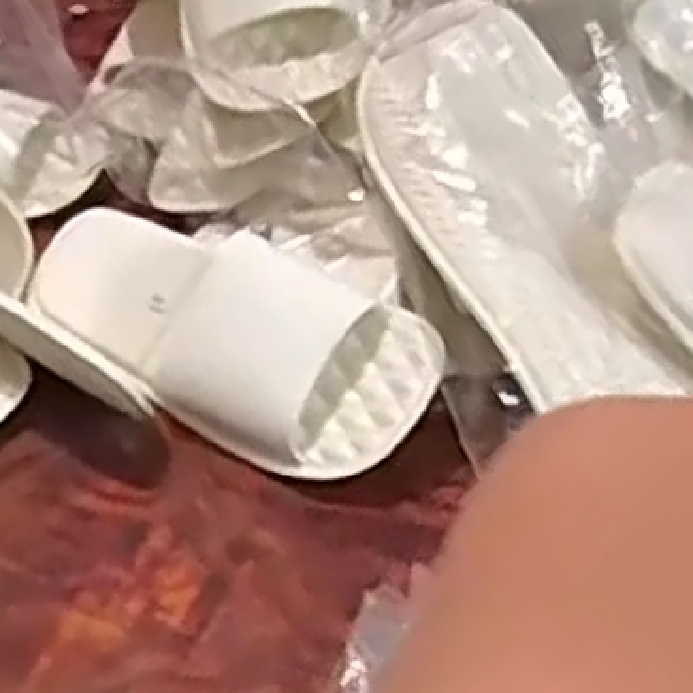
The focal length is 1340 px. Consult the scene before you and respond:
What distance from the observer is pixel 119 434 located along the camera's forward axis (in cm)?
67.2

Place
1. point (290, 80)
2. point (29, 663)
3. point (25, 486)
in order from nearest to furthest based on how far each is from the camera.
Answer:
point (29, 663), point (25, 486), point (290, 80)

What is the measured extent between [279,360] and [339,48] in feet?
0.594

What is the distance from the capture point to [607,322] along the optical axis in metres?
0.663

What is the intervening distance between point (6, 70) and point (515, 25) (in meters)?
0.391

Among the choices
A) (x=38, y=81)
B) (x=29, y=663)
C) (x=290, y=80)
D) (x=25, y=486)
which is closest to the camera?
(x=29, y=663)

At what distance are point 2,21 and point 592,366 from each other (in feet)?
1.721

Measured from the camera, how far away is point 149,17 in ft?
2.990

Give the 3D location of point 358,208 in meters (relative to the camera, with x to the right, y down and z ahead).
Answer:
(0.007, -0.074, 0.716)

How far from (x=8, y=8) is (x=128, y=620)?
0.522m

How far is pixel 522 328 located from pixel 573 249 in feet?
0.197

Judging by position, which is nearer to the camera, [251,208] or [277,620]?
[277,620]

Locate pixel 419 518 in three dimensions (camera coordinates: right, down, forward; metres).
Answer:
(0.033, 0.080, 0.642)

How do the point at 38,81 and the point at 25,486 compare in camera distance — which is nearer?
the point at 25,486

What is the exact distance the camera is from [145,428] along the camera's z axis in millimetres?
672

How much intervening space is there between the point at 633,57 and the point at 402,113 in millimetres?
128

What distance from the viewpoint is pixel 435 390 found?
0.643 metres

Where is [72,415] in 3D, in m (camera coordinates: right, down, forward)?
(-0.138, 0.035, 0.675)

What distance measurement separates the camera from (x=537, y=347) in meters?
0.634

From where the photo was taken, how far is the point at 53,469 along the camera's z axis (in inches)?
25.76

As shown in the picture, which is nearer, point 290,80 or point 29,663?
point 29,663

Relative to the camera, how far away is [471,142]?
0.671 metres

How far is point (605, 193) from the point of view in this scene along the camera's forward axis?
0.667 metres
